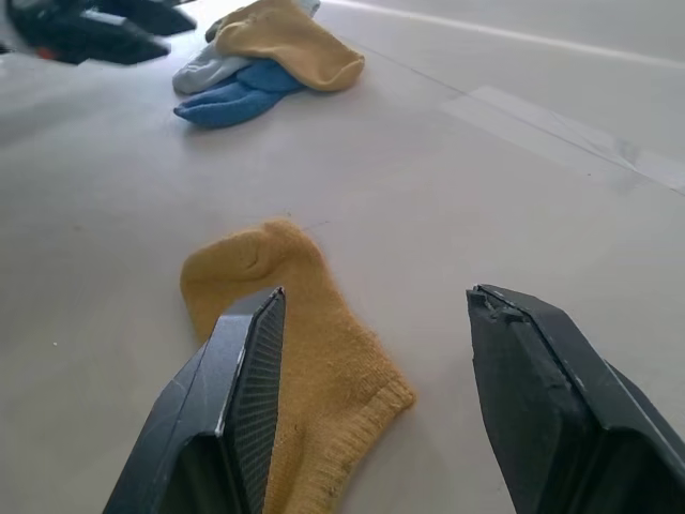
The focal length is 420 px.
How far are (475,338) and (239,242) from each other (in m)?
0.158

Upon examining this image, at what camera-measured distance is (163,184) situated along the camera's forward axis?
316 millimetres

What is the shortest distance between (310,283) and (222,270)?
0.049 metres

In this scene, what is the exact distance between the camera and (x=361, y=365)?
17.7 cm

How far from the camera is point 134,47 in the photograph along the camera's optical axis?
0.288 metres

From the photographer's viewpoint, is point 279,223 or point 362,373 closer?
point 362,373

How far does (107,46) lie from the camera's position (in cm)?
28.8

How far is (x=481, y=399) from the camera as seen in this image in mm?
88

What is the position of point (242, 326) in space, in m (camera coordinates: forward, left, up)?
(0.076, 0.017, -0.013)

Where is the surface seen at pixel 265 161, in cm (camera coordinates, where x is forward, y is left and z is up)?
(32.2, 5.4, 7.3)

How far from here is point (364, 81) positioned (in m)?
0.399

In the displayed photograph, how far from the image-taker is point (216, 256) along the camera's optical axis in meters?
0.227

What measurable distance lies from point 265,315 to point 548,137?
0.973 ft

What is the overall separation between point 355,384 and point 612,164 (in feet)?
0.774

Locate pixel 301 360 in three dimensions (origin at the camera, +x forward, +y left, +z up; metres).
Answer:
(0.183, 0.015, -0.045)

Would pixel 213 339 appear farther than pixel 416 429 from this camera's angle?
No

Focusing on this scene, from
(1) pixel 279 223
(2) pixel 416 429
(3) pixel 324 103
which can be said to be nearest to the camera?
(2) pixel 416 429

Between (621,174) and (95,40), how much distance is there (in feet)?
1.196

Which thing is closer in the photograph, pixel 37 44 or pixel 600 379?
pixel 600 379

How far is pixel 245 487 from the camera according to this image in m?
0.065

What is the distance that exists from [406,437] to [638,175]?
0.234 metres

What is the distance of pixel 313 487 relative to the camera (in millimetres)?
142

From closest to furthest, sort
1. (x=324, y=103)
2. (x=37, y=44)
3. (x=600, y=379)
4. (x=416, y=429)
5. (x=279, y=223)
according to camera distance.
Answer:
1. (x=600, y=379)
2. (x=416, y=429)
3. (x=279, y=223)
4. (x=37, y=44)
5. (x=324, y=103)
